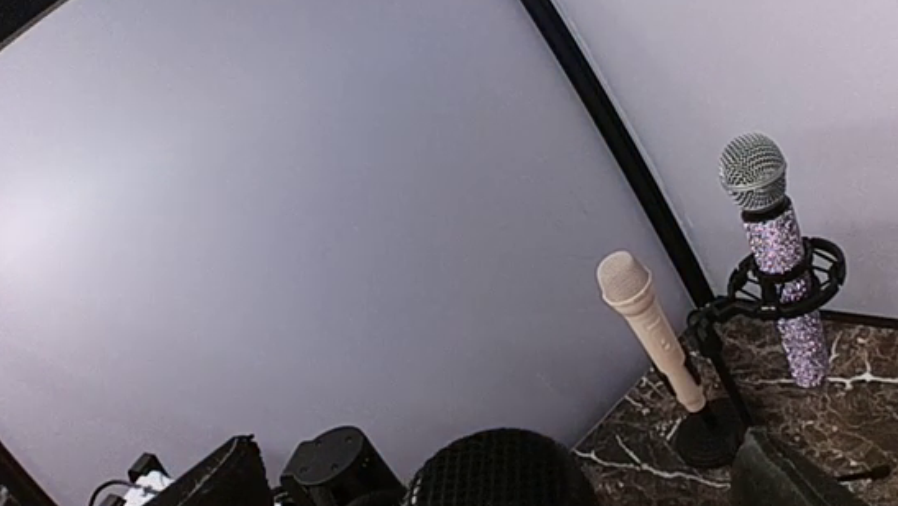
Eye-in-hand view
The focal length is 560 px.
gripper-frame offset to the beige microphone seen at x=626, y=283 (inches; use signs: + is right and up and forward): 4.4, -8.0, 13.9
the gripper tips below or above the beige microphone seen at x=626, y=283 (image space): below
